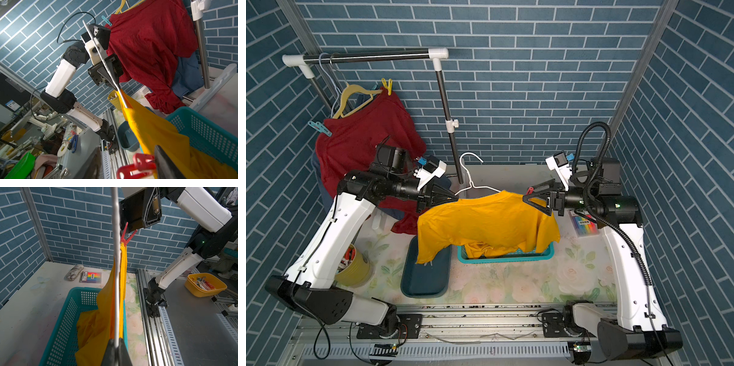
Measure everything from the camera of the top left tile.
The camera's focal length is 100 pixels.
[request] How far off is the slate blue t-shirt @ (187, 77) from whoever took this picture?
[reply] ~57.7 cm
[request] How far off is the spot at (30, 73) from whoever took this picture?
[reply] ~70.1 cm
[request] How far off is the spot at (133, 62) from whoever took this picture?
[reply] ~57.4 cm
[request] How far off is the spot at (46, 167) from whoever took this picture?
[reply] ~113.1 cm
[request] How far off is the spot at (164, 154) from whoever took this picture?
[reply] ~7.5 cm
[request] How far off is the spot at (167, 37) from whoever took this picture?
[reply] ~53.5 cm
